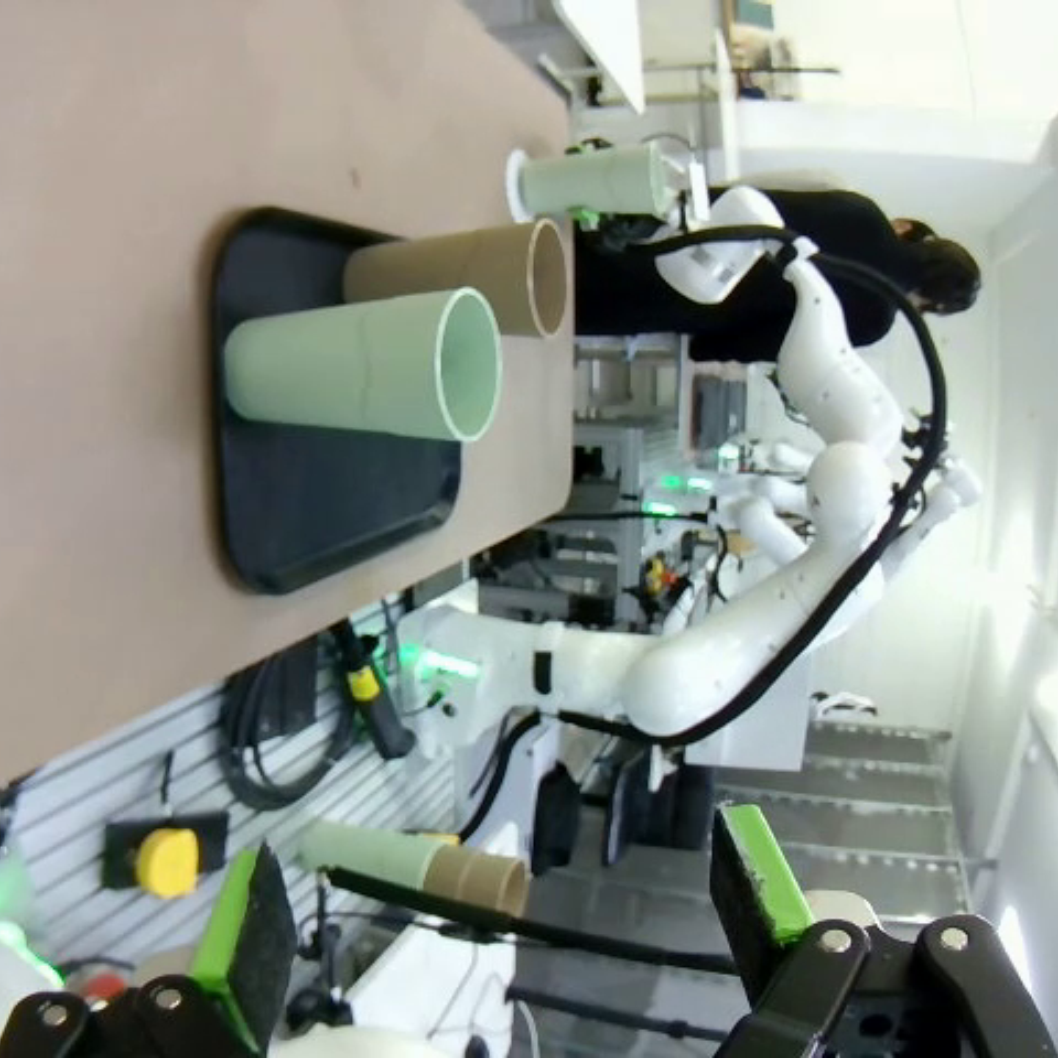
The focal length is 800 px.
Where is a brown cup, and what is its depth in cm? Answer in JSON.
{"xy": [514, 263], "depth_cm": 52.9}
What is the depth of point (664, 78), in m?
3.592
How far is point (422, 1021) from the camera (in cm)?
102.4
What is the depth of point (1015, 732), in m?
3.490
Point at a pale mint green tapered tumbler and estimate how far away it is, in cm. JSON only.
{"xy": [397, 364], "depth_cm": 41.7}
